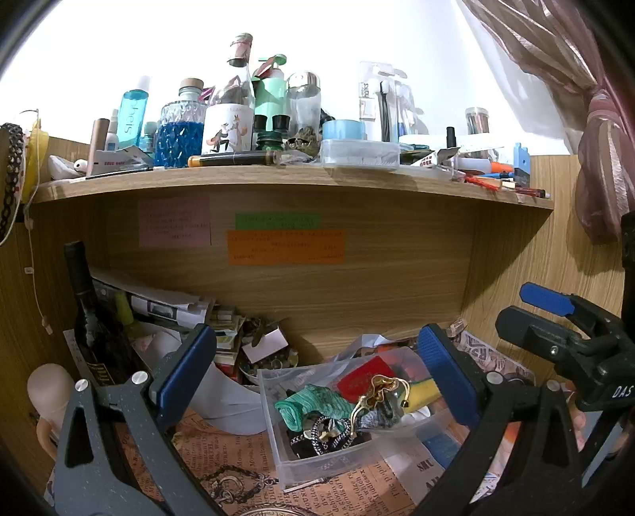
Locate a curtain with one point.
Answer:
(595, 159)

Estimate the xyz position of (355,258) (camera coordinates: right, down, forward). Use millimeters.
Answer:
(70, 6, 449)

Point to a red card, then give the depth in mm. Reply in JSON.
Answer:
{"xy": [362, 379], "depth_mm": 308}

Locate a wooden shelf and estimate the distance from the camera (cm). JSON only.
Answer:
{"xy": [278, 179], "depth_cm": 18.5}

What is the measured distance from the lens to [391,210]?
43.9cm

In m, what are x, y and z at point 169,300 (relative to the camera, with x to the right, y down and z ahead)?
(-0.197, 0.060, 0.278)

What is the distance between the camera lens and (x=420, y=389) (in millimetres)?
255

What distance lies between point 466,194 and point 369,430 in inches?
12.00

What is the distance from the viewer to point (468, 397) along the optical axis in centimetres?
6.0

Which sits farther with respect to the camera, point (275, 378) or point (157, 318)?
point (275, 378)

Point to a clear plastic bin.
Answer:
[318,461]

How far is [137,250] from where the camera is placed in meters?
0.364

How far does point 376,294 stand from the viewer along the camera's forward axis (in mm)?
475

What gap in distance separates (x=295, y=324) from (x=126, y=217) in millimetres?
390

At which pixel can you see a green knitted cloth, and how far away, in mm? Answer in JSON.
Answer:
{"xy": [314, 405], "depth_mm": 245}

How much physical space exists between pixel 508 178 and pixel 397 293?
0.315m

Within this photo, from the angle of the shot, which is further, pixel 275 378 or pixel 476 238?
pixel 476 238

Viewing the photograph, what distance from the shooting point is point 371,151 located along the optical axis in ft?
0.576

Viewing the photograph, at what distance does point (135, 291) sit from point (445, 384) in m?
0.346

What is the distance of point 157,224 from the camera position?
0.364m

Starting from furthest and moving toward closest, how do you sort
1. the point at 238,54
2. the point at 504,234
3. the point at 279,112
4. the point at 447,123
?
1. the point at 447,123
2. the point at 504,234
3. the point at 279,112
4. the point at 238,54

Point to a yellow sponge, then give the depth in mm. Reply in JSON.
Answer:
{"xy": [422, 391], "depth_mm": 253}

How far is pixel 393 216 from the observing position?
44.2 cm
